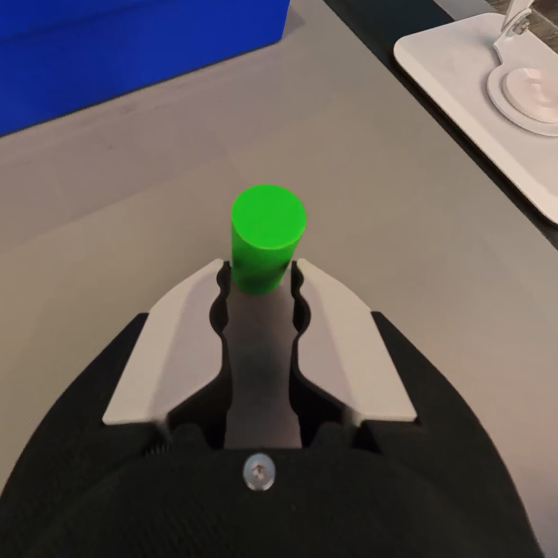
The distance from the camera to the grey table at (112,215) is 16.7 cm.
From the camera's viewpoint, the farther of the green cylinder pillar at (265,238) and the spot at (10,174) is the spot at (10,174).
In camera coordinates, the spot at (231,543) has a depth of 4.2 cm.
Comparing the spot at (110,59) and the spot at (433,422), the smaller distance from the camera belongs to the spot at (433,422).
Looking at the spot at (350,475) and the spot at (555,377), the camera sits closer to the spot at (350,475).
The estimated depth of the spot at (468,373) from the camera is 16.7 cm.
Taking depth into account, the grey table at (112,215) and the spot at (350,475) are 18.1 cm apart.
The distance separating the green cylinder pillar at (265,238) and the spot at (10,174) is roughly 18.0 cm.
